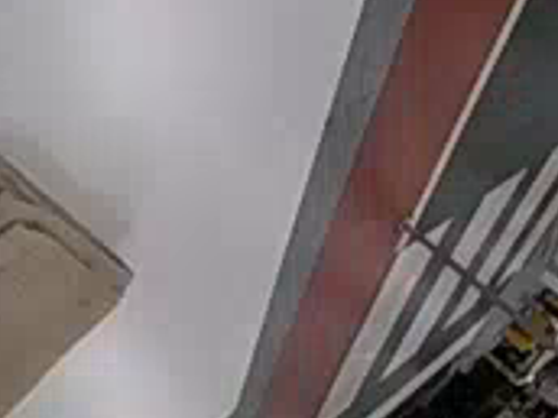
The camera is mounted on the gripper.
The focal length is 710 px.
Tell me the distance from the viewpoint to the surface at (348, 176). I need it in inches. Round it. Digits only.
116
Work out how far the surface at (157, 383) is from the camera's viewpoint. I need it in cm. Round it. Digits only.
81
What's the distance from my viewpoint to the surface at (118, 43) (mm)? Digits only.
434
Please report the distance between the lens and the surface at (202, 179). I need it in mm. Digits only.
602
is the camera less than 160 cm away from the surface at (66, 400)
yes
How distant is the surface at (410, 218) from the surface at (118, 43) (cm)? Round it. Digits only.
344
